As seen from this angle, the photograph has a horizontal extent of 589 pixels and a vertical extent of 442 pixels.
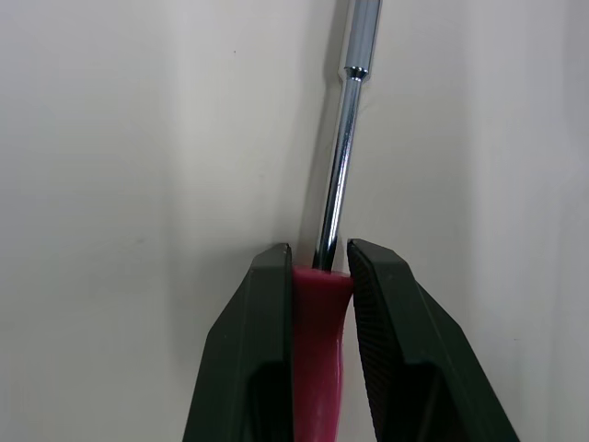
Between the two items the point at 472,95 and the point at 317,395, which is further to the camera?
the point at 472,95

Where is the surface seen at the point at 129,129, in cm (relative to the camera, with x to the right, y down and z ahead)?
(-4.5, -2.4, 9.8)

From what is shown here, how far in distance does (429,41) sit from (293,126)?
0.050 metres

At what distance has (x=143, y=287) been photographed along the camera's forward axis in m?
0.100

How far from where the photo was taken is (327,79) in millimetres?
104

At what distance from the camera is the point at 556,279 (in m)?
0.123

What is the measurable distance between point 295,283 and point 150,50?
0.242 feet

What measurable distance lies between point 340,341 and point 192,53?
0.088 meters

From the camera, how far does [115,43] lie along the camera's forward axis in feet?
0.319

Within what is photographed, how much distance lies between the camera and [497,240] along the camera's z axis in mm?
119

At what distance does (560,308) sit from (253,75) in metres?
0.127

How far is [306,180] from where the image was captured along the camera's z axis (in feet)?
0.342

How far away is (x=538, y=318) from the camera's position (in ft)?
0.403

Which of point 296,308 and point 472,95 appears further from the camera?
point 472,95

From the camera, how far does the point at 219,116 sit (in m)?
0.101

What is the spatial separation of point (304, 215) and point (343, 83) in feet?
0.127

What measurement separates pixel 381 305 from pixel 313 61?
0.071m

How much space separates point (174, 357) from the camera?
101 millimetres

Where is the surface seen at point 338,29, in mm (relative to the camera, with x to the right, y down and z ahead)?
(12, -54, 104)

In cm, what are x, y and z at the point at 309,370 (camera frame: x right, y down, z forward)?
(0.3, 3.9, 9.3)
